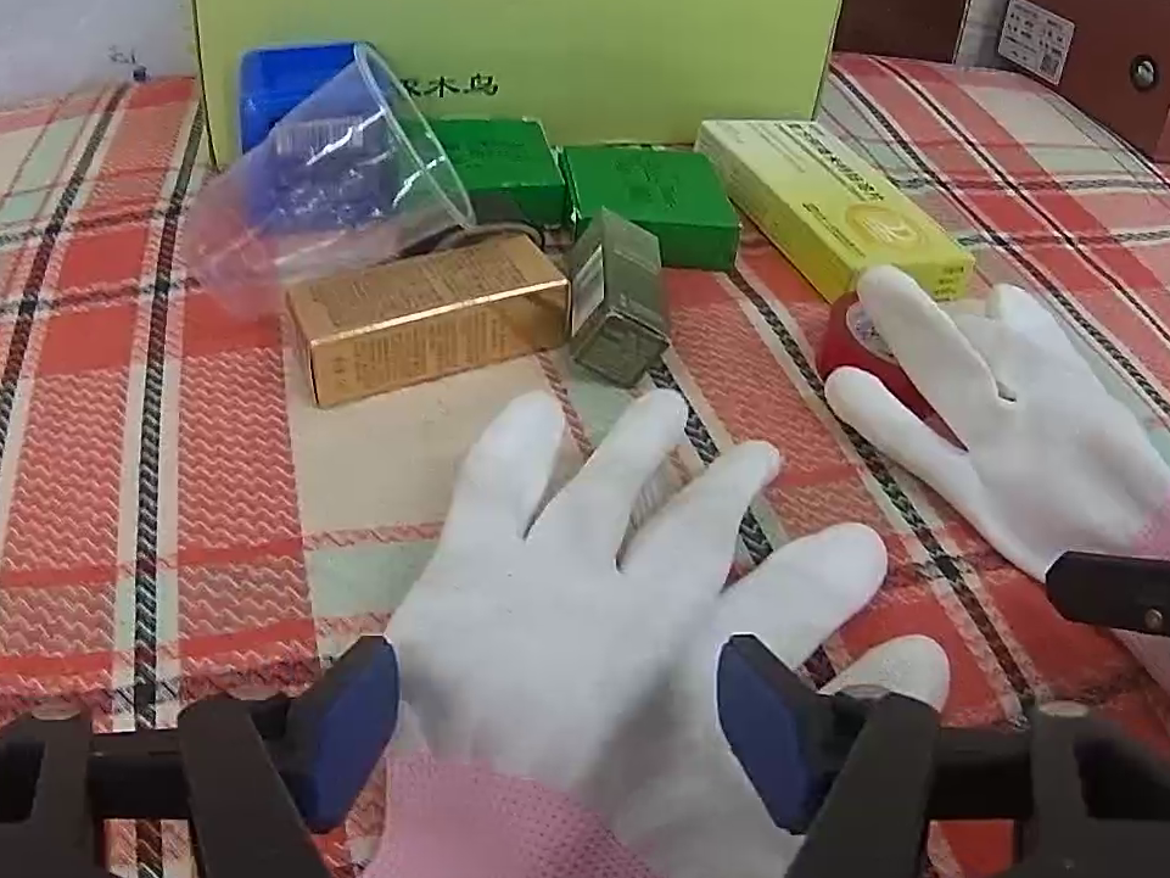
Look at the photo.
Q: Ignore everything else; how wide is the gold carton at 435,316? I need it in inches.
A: I'd estimate 1.5 in.
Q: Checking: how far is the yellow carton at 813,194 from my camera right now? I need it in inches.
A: Approximately 13.6 in.
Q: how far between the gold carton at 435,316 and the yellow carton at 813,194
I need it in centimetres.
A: About 17.4 cm.
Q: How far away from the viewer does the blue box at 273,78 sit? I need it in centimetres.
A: Its depth is about 29.4 cm.
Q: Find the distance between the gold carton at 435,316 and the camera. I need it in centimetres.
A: 25.8 cm from the camera.
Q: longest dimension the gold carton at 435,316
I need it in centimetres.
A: It's 8.2 cm long.
